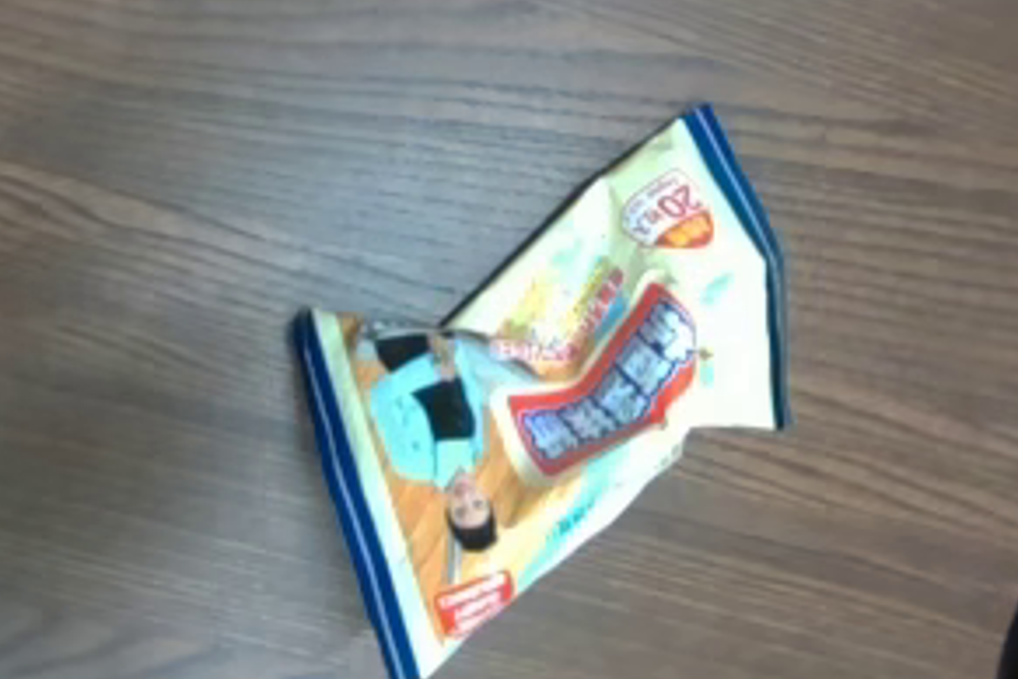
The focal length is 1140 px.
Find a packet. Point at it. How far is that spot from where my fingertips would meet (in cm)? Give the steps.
Where the fingertips would meet: pixel (371, 647), depth ≈ 9.5 cm
Packet: pixel (505, 418), depth ≈ 42.1 cm
Ahead = object depth - fingertip depth = 42.1 - 9.5 = 32.6 cm
Right of the fingertips ≈ 4.6 cm
Down from the fingertips ≈ 3.0 cm
Straight-line distance = sqrt(ahead^2 + right^2 + down^2) = sqrt(32.6^2 + 4.6^2 + 3.0^2) = 33.1 cm
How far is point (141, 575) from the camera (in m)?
0.439
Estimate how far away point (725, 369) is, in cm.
42.9
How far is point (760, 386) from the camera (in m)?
0.440
